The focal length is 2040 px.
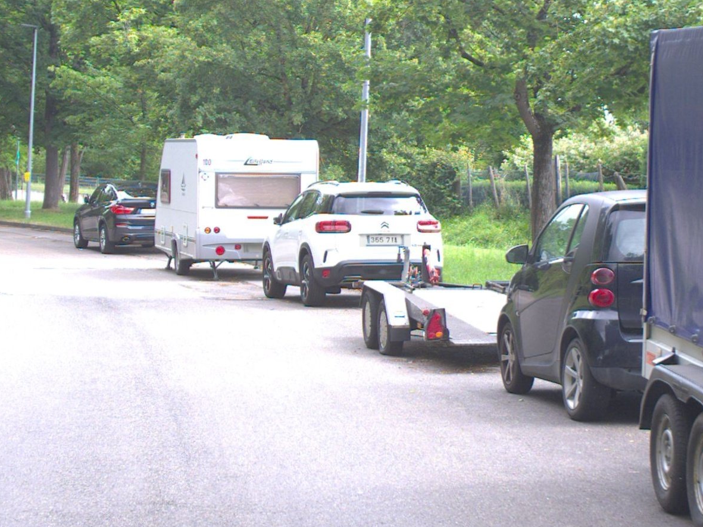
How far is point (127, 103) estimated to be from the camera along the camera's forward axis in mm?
59217

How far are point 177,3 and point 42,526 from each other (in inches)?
1690

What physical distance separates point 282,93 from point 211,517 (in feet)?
122

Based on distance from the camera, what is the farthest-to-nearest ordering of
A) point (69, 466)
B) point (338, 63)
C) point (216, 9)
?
point (216, 9), point (338, 63), point (69, 466)

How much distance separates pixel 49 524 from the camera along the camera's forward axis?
9572 millimetres

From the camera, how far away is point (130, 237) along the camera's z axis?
1790 inches

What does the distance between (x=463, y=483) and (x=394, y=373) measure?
252 inches

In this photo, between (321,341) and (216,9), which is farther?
(216,9)

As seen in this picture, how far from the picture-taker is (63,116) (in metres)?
68.0

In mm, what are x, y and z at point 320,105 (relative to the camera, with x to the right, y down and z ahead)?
(-678, -3445, 44726)

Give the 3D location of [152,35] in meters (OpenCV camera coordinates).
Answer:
(-4.78, -5.45, 48.82)

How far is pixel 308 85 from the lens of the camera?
148 feet

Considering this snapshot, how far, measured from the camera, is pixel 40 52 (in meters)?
68.3

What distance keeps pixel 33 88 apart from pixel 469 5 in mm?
42405

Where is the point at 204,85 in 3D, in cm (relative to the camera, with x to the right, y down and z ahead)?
(-324, -389, 4484)

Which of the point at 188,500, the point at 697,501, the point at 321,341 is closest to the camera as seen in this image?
the point at 697,501

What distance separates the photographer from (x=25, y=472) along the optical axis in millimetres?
11342

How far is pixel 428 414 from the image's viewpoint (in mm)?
14318

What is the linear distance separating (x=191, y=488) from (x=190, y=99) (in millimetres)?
38575

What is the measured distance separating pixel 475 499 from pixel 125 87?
155ft

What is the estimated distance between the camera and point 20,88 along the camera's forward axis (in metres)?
68.5

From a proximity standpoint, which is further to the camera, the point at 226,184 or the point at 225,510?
the point at 226,184

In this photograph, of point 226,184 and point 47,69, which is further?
point 47,69
